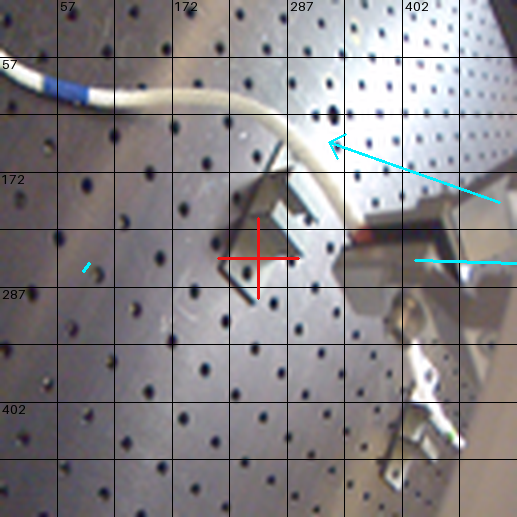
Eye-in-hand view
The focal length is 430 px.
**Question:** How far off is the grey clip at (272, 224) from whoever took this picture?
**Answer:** around 240 mm

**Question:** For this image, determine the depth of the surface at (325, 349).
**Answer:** around 293 mm

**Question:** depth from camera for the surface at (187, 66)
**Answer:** around 233 mm

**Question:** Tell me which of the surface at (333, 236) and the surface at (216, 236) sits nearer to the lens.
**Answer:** the surface at (216, 236)

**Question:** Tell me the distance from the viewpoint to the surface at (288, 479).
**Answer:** around 277 mm

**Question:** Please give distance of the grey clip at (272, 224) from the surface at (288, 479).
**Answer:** around 133 mm

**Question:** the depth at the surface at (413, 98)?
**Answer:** around 355 mm

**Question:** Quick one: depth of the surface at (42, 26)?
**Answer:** around 185 mm

